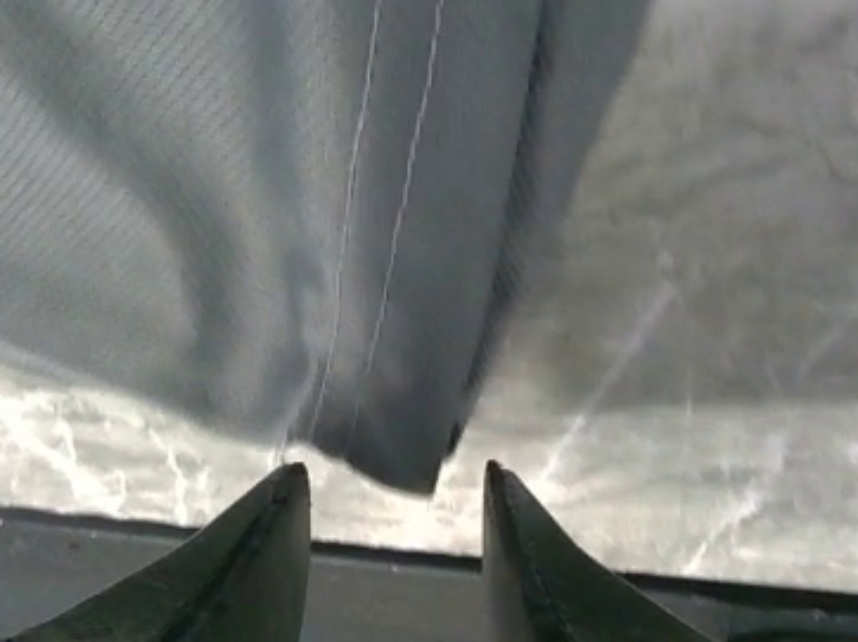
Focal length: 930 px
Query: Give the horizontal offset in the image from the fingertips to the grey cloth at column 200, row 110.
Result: left 0.025 metres
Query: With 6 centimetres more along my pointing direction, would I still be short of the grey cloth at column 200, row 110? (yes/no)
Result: no
